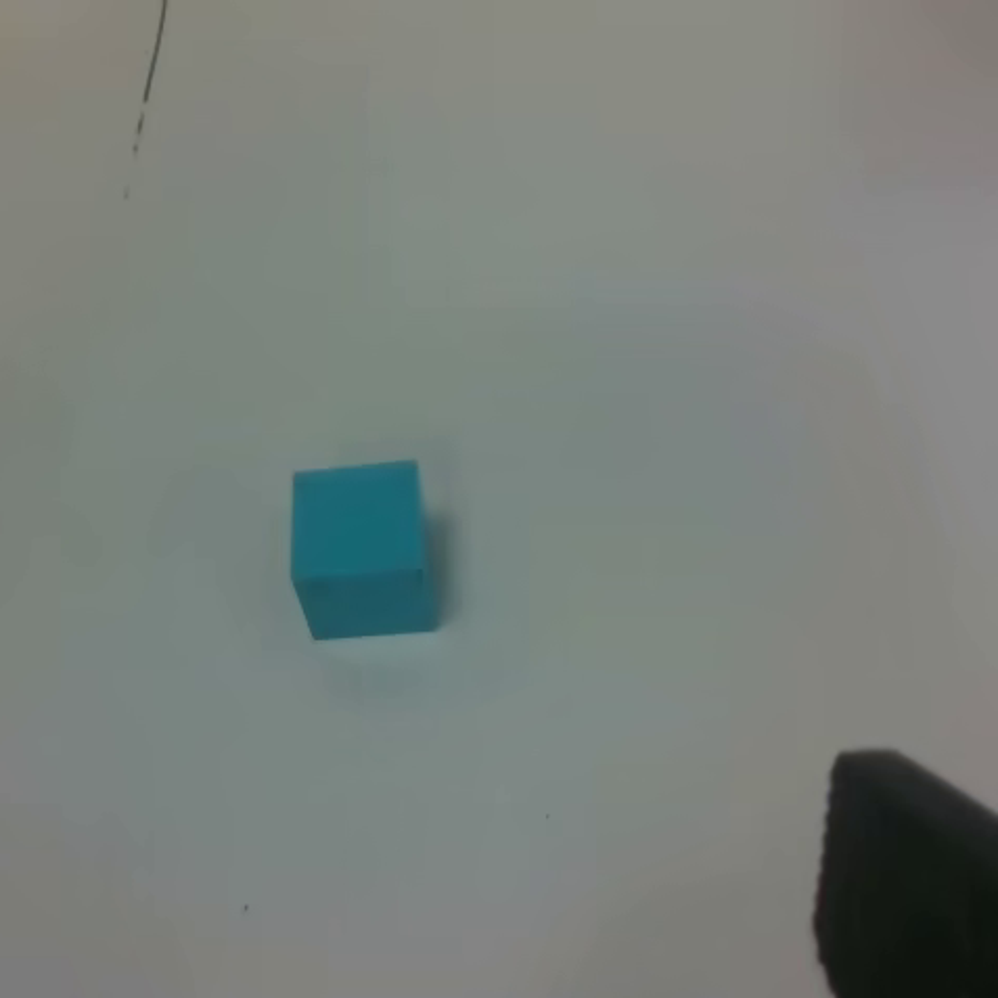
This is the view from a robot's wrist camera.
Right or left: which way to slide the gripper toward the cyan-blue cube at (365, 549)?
right
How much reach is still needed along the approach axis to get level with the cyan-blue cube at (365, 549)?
25.1 centimetres
